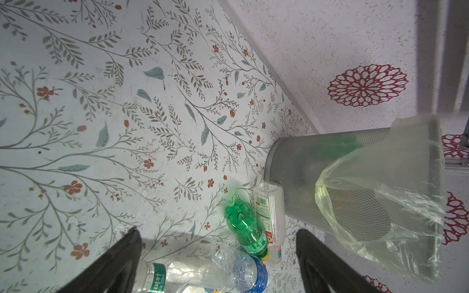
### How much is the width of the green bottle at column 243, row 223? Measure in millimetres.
56 mm

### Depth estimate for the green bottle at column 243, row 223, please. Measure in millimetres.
320 mm

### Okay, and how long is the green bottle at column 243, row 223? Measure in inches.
6.2 in

